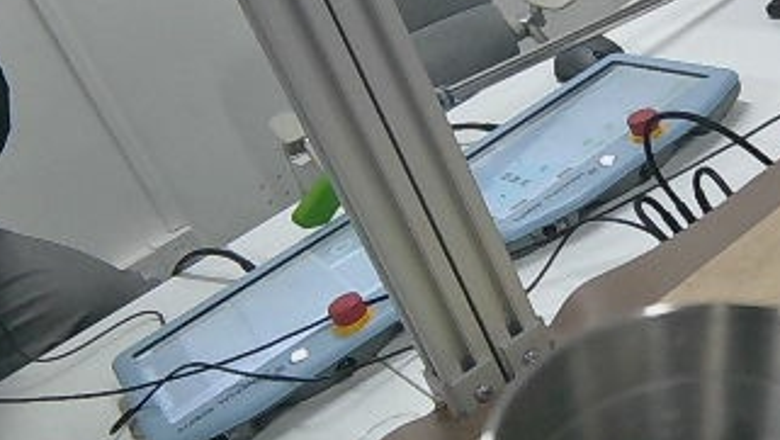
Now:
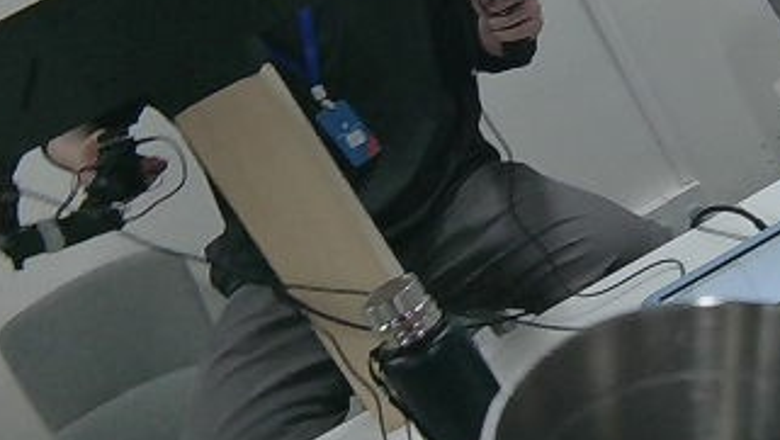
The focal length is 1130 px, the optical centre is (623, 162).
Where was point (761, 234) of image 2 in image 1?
[248, 275]
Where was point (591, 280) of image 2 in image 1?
[55, 342]
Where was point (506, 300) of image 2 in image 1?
out of view
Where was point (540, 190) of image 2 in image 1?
out of view
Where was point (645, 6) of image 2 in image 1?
[124, 38]
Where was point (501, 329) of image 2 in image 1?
out of view
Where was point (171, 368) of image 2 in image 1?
out of view
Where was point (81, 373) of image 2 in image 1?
out of view
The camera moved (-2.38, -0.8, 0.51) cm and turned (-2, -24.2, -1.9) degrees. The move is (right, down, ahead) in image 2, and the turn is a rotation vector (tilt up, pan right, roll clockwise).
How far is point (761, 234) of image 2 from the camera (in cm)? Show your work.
In image 1: (248, 275)
Lens distortion: small
Corrected for the turn = (248, 275) rotated by (2, 24.2, 1.9) degrees = (736, 226)
Parallax in x = 736 - 761 = -25 px
Pixels from centre = 736 - 623 = 113 px
Depth = (focal length * move right - pixels from centre * move ahead) / parallax = (1130 * (-2.38) - 113 * 0.51) / (-25) = (-2689.4 - 57.63) / (-25) = -2747.03 / (-25) = 109.9 cm
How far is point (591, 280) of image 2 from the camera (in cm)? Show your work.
In image 1: (55, 342)
Lens distortion: small
Corrected for the turn = (55, 342) rotated by (2, 24.2, 1.9) degrees = (571, 275)
Parallax in x = 571 - 591 = -20 px
Pixels from centre = 571 - 623 = -52 px
Depth = (focal length * move right - pixels from centre * move ahead) / parallax = (1130 * (-2.38) - (-52) * 0.51) / (-20) = (-2689.4 - (-26.52)) / (-20) = -2662.88 / (-20) = 133.1 cm
